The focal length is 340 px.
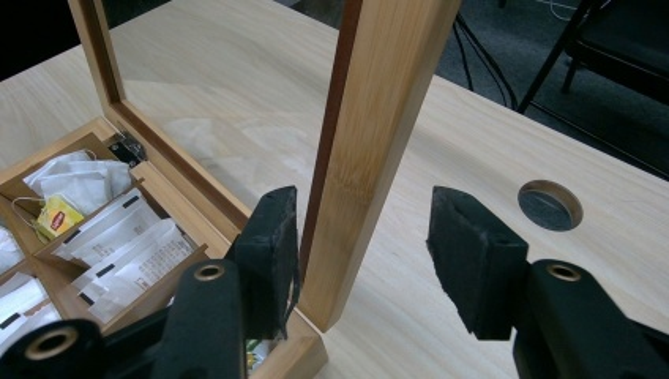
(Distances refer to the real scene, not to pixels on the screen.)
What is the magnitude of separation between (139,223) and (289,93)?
0.212m

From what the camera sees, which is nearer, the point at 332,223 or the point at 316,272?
the point at 332,223

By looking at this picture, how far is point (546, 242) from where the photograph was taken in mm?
264

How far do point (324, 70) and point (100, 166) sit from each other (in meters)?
0.251

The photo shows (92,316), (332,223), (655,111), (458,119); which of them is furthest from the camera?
(655,111)

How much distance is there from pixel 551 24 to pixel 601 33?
2.953ft

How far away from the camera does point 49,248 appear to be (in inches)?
7.62

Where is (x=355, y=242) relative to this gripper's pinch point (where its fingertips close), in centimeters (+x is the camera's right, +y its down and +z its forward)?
(-0.1, 1.2, 0.7)

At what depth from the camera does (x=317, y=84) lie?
1.245 feet

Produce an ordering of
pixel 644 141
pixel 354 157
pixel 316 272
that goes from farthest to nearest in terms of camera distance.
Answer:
pixel 644 141
pixel 316 272
pixel 354 157

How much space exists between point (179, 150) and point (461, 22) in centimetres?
162.2

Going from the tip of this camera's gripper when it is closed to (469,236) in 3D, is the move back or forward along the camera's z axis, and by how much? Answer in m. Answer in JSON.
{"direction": "back", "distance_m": 0.038}

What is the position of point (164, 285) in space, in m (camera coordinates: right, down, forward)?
(-0.089, 0.051, 0.180)

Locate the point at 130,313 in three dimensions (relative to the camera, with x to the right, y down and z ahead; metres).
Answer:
(-0.102, 0.063, 0.171)

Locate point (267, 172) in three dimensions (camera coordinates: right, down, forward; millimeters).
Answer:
(-60, -14, 310)

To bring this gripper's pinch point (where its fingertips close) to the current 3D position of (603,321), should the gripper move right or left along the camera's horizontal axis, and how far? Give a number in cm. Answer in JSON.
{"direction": "right", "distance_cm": 3.4}

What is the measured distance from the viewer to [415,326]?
0.233 meters

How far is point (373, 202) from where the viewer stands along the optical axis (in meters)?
0.107

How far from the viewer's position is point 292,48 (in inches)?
16.49

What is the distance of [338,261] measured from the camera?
0.131 m

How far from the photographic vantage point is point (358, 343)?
0.749ft

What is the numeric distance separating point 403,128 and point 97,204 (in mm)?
218

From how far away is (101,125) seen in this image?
9.75 inches

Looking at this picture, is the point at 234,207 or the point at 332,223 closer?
the point at 332,223

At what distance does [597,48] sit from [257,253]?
975 millimetres

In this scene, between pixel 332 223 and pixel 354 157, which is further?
pixel 332 223

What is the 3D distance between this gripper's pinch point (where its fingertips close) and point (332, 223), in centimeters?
1.5
